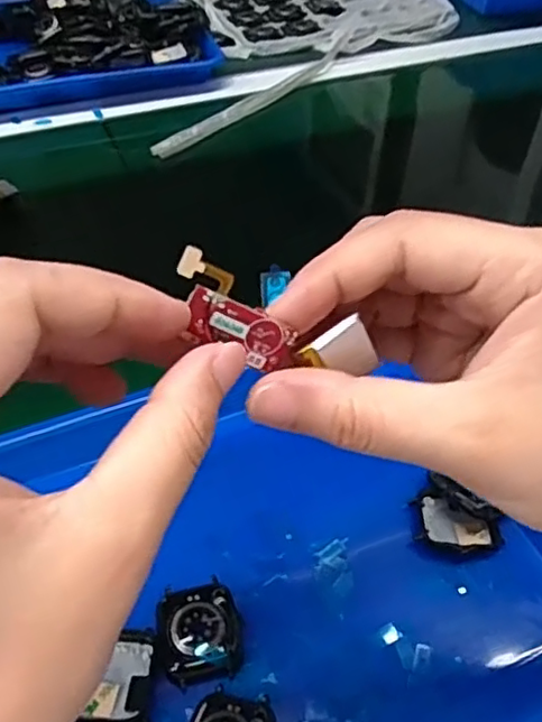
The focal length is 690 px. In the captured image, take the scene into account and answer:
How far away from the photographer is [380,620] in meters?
0.338

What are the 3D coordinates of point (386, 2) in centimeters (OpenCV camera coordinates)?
(14.9, -46.0, 89.7)

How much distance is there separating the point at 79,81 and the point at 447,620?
2.034 ft

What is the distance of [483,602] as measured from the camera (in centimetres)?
34.0

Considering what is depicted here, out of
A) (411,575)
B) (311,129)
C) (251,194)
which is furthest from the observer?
(251,194)

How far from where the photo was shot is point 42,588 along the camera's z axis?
4.87 inches

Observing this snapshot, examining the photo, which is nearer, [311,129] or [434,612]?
[434,612]

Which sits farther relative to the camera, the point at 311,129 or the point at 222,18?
the point at 311,129

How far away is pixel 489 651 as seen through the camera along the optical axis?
32.6cm

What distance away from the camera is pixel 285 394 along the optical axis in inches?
6.70

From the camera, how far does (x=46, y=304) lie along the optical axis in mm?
134

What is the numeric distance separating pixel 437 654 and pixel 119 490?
0.250 meters

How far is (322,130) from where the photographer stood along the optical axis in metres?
2.160

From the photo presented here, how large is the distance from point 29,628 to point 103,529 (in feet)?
0.070

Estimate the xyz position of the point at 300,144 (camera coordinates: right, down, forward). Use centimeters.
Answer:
(9.4, -69.1, 222.1)

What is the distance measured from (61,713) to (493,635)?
25.8 centimetres

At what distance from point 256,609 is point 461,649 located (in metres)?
0.103

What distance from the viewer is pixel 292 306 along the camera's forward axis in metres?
0.174

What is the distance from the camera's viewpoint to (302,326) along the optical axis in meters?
0.177

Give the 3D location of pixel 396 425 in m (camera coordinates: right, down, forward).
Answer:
(0.031, 0.016, 0.169)

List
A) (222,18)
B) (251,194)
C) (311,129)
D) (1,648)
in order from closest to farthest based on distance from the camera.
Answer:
1. (1,648)
2. (222,18)
3. (311,129)
4. (251,194)

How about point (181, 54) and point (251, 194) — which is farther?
point (251, 194)

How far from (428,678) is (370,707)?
0.104 feet
